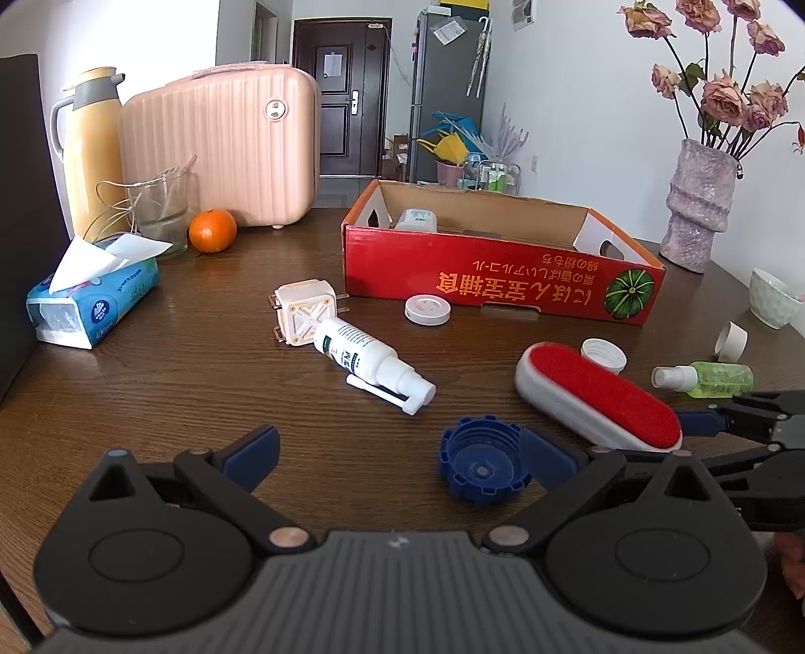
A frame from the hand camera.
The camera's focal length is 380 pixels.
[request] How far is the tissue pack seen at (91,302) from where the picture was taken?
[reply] 0.250 metres
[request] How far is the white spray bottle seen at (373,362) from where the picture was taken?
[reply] 0.242 metres
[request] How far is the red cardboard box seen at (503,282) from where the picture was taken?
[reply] 0.335 metres
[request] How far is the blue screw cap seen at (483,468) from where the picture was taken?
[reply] 0.193 metres
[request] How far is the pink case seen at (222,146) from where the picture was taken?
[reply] 0.419 metres
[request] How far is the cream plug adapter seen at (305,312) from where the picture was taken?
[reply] 0.276 metres
